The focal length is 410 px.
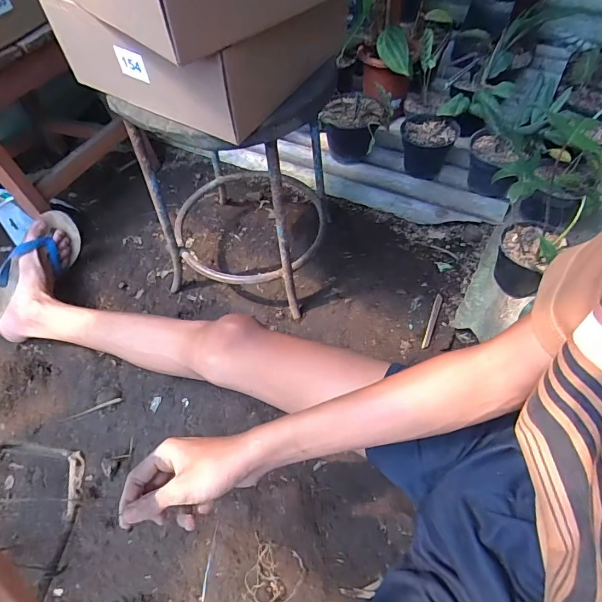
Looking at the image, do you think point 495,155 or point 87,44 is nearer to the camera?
point 87,44

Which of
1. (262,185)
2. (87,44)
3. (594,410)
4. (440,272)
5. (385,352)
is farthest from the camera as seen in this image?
(262,185)

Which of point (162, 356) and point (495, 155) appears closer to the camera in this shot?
point (162, 356)

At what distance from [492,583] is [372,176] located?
845mm

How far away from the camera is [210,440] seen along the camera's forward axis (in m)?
0.407

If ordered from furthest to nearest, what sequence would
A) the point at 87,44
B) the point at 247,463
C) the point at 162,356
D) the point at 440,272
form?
the point at 440,272 > the point at 162,356 > the point at 87,44 > the point at 247,463

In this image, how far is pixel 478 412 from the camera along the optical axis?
393 mm

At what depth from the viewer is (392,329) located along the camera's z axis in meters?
0.788

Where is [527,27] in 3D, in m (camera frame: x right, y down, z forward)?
(0.582, -0.702, 1.079)

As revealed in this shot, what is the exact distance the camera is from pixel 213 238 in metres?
0.932

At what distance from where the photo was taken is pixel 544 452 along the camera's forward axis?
0.342 meters

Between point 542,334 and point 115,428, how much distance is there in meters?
0.657

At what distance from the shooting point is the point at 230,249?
90.9cm

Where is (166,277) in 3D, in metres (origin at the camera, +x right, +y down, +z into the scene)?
(-0.283, -0.050, 0.872)

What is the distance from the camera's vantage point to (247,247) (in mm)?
921

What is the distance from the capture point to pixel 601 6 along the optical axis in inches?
49.46

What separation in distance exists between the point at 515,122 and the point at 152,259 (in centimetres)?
79.6

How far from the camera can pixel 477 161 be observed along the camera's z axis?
89.0cm

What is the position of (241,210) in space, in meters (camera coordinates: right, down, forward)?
(-0.140, -0.211, 0.973)

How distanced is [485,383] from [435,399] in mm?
48

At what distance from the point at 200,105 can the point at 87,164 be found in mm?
598

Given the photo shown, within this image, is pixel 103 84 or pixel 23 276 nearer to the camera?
pixel 103 84

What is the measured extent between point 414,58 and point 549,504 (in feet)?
3.382
